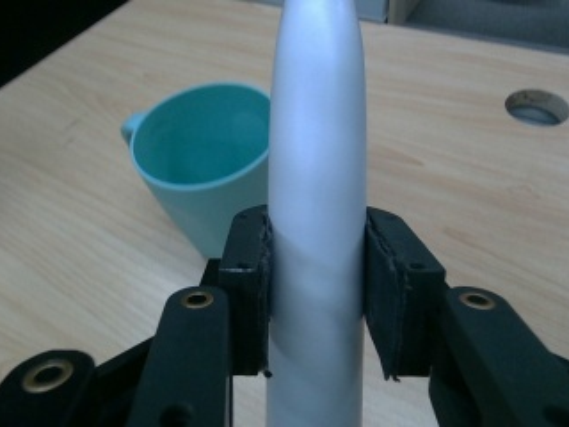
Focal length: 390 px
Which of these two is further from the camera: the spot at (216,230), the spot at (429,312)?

The spot at (216,230).

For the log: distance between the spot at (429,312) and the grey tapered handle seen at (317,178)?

Around 3.7 centimeters.

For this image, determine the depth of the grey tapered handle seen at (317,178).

Around 8.8 centimeters.

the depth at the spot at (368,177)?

Around 30.8 centimeters.

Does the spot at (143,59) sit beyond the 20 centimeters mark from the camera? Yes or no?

Yes.

